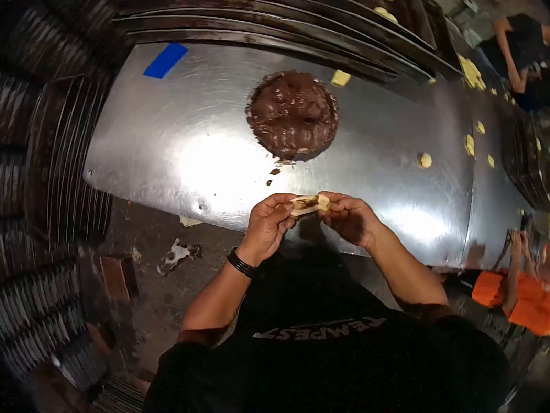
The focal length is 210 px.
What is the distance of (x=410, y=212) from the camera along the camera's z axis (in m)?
0.467

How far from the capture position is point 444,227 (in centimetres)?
47.9

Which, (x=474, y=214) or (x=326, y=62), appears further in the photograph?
(x=474, y=214)

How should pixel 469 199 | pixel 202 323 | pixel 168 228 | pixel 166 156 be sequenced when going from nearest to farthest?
pixel 202 323 < pixel 166 156 < pixel 469 199 < pixel 168 228

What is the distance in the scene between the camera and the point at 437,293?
0.269 m

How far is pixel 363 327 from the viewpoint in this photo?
18.4cm

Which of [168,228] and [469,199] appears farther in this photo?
[168,228]

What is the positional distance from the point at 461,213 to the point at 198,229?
130.7 centimetres

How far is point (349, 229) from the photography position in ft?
1.192

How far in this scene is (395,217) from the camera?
463mm

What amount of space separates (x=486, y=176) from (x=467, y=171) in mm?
163

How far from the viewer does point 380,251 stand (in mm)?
328

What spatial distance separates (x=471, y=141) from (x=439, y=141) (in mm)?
211

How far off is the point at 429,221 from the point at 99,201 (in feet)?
5.315

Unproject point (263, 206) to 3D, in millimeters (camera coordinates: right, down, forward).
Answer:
(-20, 1, 370)

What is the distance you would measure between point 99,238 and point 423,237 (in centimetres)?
170.4

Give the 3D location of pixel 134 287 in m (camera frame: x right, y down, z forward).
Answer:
(-0.969, 0.556, 1.140)

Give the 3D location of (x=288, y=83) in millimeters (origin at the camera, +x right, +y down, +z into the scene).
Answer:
(24, -247, 372)

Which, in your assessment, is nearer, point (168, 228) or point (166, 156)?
point (166, 156)

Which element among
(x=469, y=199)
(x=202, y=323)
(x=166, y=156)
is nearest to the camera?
(x=202, y=323)

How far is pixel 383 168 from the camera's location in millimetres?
461

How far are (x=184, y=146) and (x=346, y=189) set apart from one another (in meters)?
0.378

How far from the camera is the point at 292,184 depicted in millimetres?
450
